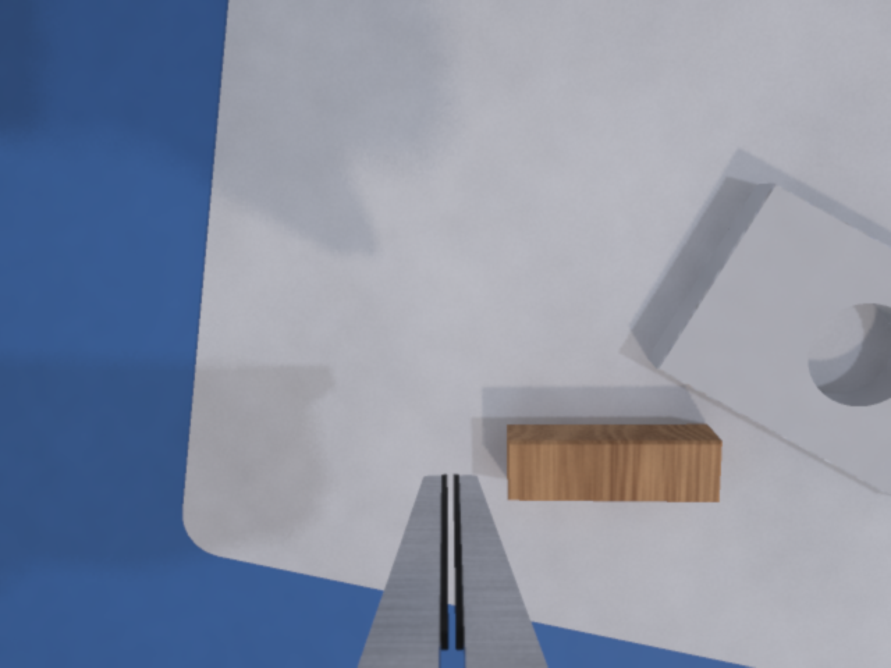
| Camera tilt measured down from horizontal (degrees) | 78° |
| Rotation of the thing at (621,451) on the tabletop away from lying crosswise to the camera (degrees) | 2° |
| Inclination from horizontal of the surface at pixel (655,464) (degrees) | 0° |
